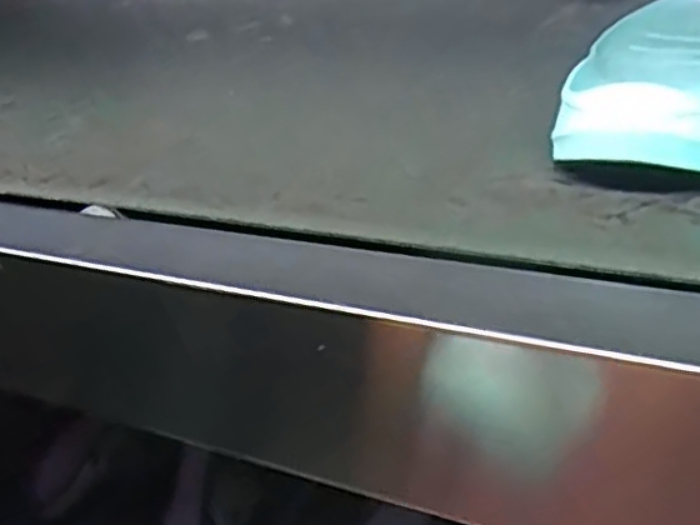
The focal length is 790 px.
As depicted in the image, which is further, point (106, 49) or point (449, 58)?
point (106, 49)

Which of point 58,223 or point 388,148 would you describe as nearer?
point 58,223

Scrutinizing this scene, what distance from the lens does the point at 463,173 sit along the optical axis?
0.374m

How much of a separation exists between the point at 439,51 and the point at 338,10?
0.171m

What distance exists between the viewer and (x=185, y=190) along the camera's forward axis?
39.7 cm

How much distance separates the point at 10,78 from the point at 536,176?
1.441 ft

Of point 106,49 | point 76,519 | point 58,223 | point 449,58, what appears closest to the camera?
point 58,223

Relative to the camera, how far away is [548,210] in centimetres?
33.7

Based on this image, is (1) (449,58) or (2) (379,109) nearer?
(2) (379,109)

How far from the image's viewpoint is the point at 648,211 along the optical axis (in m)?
0.328

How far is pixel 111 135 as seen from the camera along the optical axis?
18.22 inches

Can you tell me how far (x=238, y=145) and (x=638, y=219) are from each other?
8.25 inches

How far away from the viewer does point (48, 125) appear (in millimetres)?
507

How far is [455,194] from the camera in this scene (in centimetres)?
35.7

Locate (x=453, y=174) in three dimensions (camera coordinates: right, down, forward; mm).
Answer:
(47, -41, 374)

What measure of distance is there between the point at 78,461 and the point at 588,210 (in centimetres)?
70.1

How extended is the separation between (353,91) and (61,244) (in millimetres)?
214

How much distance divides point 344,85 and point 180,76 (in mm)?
125

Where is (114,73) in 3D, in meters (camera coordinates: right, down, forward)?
(-0.174, -0.139, 0.580)

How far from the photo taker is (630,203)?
1.097ft

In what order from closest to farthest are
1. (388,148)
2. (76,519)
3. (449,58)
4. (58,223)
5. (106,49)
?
1. (58,223)
2. (388,148)
3. (449,58)
4. (106,49)
5. (76,519)

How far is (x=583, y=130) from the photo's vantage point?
337 millimetres

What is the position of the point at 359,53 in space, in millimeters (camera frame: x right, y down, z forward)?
(6, -144, 555)
